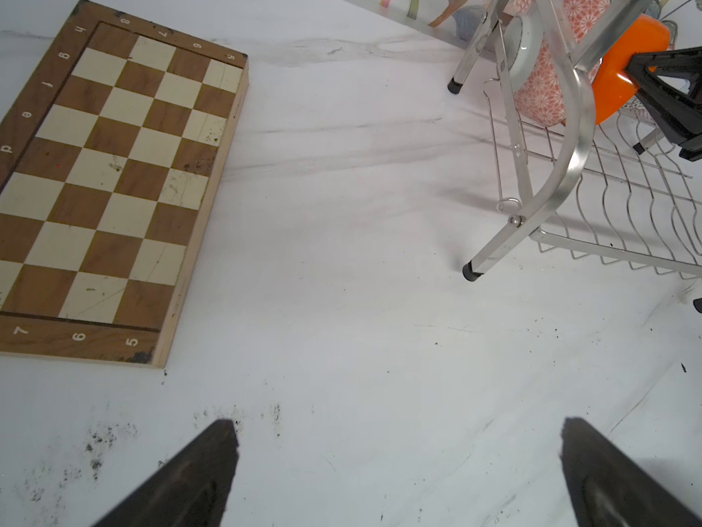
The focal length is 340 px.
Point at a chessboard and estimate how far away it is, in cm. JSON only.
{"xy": [64, 241], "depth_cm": 19.9}
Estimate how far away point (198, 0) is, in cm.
32.7
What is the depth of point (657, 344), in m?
0.377
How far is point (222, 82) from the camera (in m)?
0.272
